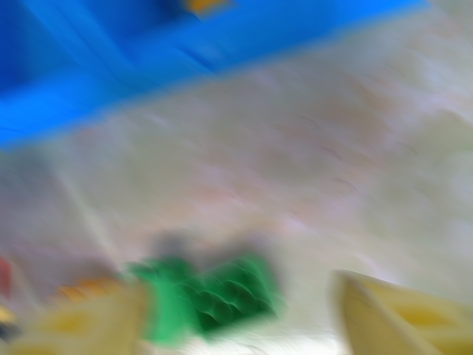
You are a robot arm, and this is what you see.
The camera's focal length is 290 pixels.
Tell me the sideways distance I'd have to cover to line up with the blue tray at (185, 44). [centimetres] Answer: 2.8 left
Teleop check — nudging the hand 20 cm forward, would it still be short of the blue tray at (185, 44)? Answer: Nope
